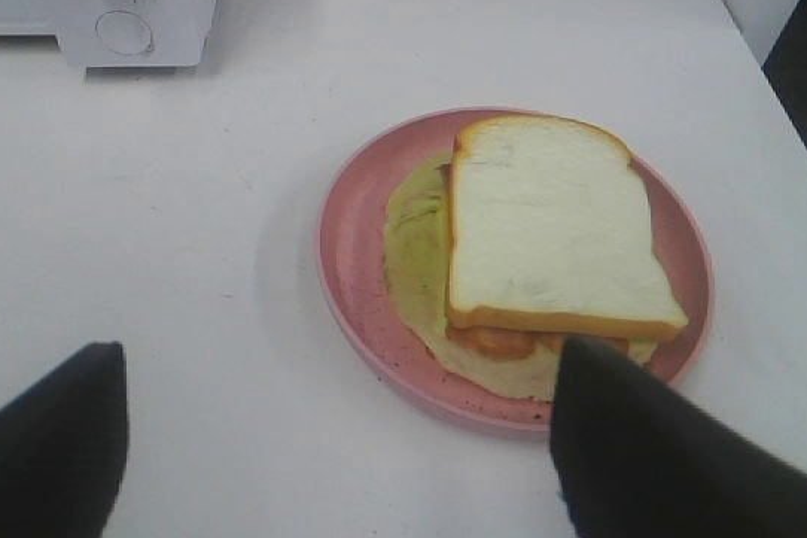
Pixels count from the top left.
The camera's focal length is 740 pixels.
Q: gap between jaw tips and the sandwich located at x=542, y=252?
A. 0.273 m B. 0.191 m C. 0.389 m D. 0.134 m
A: A
